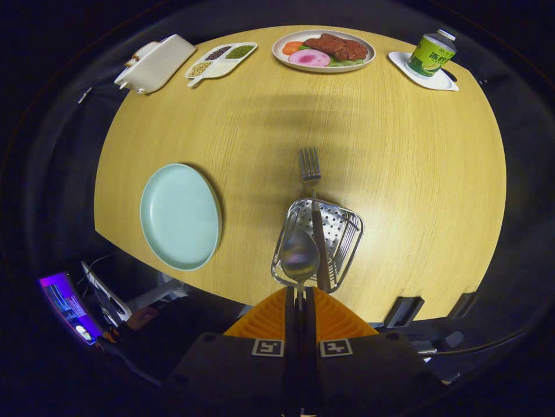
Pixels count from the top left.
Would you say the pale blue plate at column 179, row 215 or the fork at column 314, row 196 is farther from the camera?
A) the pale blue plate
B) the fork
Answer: A
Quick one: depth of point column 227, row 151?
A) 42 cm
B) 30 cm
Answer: B
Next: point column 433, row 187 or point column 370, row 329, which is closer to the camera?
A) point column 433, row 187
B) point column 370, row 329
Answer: B
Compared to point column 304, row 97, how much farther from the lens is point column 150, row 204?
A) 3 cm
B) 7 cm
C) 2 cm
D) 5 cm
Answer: B
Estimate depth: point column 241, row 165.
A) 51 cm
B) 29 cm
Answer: B
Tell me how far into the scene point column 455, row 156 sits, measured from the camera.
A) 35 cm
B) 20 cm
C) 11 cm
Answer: B
